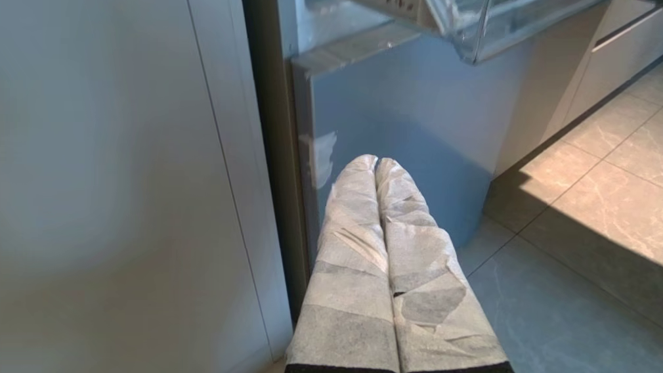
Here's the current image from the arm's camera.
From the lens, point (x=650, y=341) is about 110 centimetres away.
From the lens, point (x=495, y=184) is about 154 centimetres away.
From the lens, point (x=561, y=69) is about 130 centimetres away.
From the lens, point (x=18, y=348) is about 58 centimetres away.
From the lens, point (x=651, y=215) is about 142 centimetres away.
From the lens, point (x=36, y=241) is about 51 centimetres away.
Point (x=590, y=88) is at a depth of 159 centimetres.
